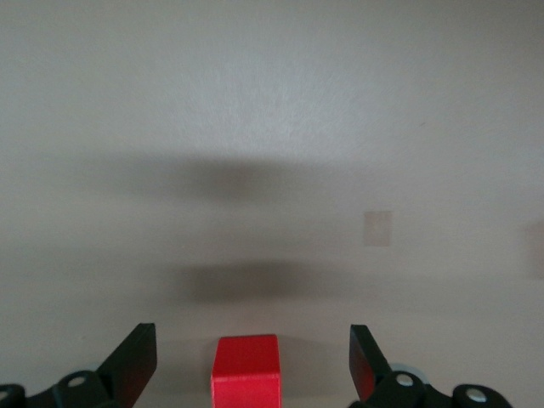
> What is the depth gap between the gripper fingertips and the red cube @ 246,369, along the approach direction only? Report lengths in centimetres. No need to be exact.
about 7 centimetres
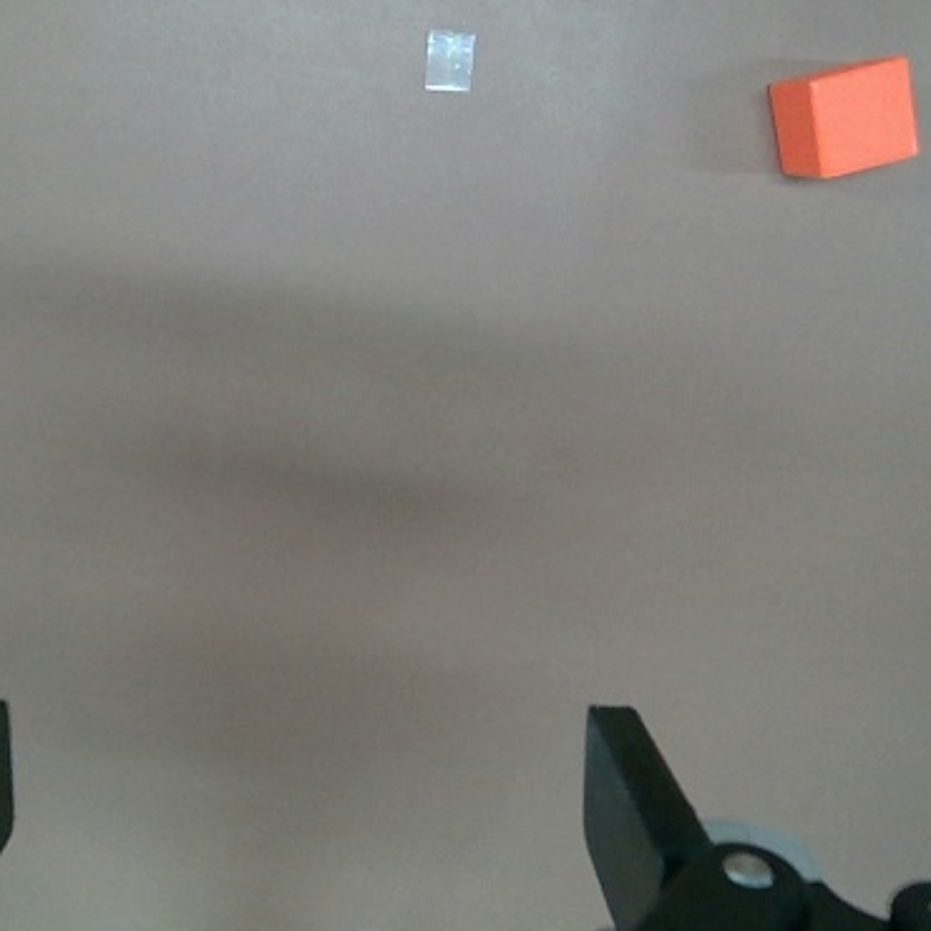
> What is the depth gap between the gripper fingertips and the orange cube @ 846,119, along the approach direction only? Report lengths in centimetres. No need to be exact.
about 33 centimetres
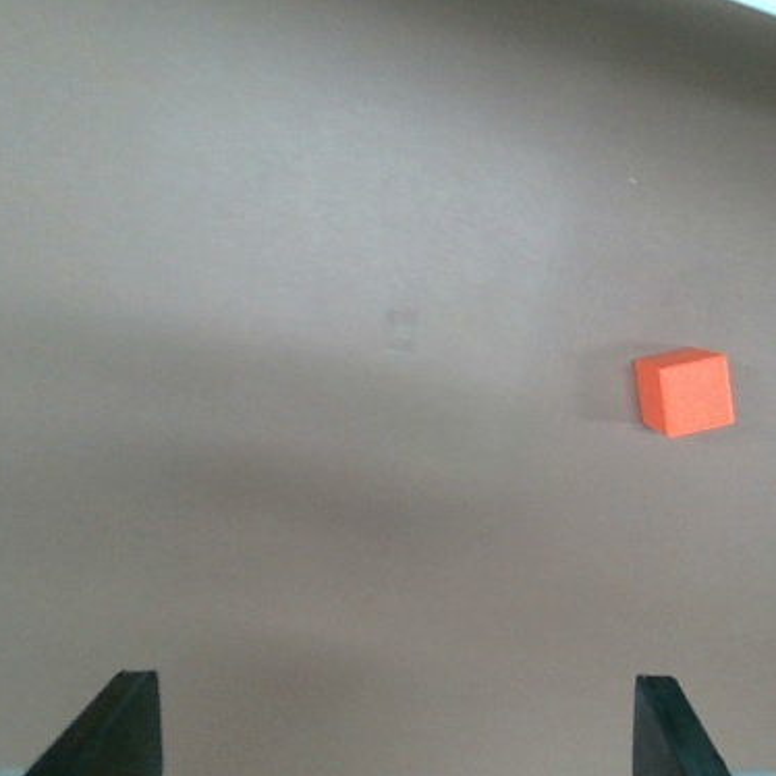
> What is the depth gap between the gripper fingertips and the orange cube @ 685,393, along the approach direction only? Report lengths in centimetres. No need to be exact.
about 39 centimetres
